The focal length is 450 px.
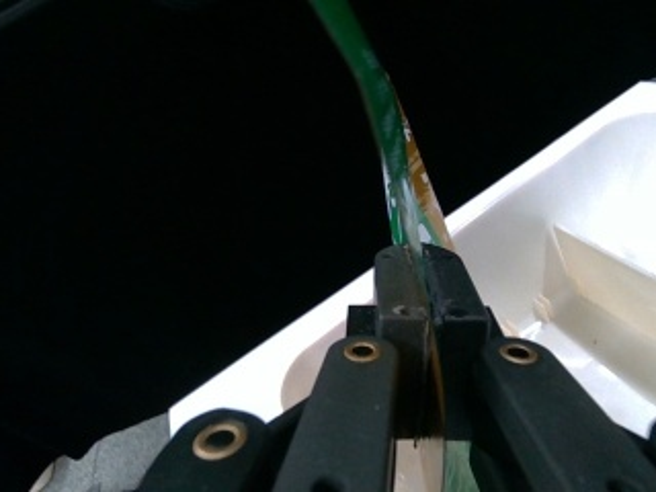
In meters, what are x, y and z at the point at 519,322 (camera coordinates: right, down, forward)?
(0.113, 0.045, 0.254)

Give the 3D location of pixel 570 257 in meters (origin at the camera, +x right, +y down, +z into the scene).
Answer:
(0.132, 0.006, 0.230)

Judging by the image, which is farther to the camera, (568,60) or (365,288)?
(568,60)

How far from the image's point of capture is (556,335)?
9.61 inches

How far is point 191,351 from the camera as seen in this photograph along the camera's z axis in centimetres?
104.0

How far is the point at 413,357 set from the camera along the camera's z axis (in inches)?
3.03

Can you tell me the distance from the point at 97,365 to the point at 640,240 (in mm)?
1052

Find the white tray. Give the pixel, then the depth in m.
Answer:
[652, 154], 0.221 m

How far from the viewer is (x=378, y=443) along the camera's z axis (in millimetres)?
52

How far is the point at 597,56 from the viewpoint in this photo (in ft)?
3.152

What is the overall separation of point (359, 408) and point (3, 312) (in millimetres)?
1025

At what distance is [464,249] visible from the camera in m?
0.221

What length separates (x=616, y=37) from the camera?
0.950 m

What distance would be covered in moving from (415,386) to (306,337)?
11.04 inches

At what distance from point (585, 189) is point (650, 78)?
3.653 ft

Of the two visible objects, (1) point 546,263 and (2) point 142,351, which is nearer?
(1) point 546,263

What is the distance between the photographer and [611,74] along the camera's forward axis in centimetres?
99.8

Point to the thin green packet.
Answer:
(380,132)

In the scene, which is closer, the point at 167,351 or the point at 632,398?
the point at 632,398
